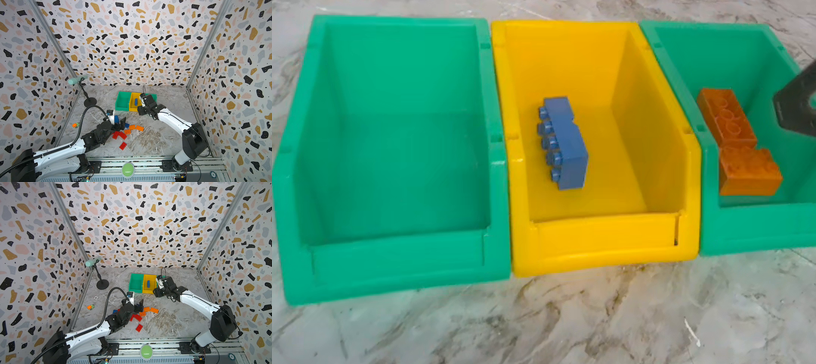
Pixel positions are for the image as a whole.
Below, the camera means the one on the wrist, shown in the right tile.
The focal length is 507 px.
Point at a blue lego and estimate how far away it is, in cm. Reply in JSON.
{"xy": [564, 141], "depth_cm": 37.0}
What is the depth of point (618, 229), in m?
0.311
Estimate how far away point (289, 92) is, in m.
0.406
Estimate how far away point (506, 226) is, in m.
0.290
